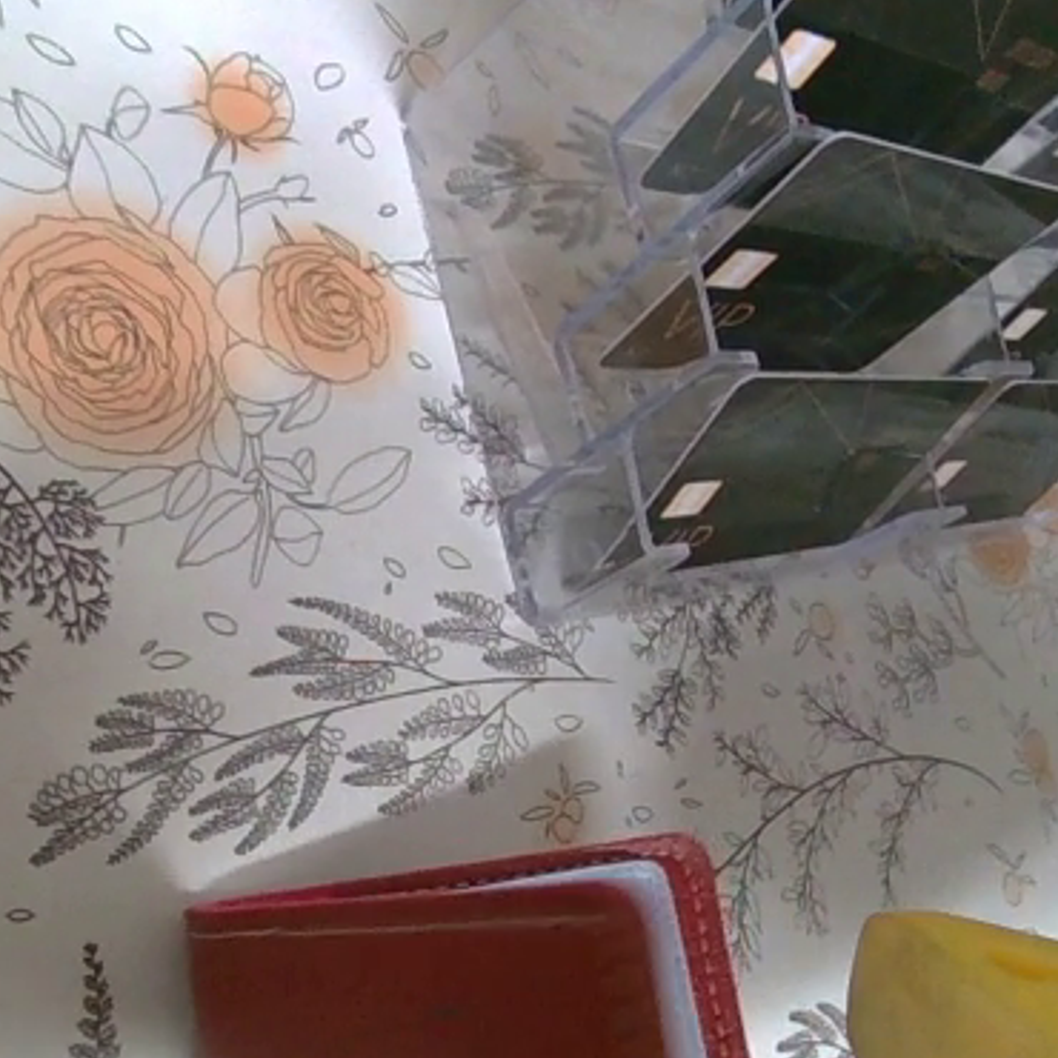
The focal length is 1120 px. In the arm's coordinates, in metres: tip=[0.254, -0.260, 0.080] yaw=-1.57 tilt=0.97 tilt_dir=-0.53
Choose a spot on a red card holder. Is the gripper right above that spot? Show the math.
Red card holder: at (438, 1056)
Spot straight below the gripper: (107, 964)
Offset right in the picture ≈ 0.015 m
Offset up in the picture ≈ -0.009 m
Picture right, in the arm's axes = (cos(yaw), sin(yaw)) = (cos(-1.57), sin(-1.57)) = (0.001, -1.000)
Picture up, in the arm's axes = (-sin(yaw), cos(yaw)) = (1.000, 0.001)
Move = offset right · picture right + offset up · picture up = 0.015 · (0.001, -1.000) + (-0.009) · (1.000, 0.001) = (-0.009, -0.015) m
Target = tip + move = (0.254, -0.260) + (-0.009, -0.015) = (0.245, -0.275) m
Distance to move = √((-0.009)² + (-0.015)²) = 0.017 m
Lined up (within 0.02 m)? 0.017 < 0.02, so yes
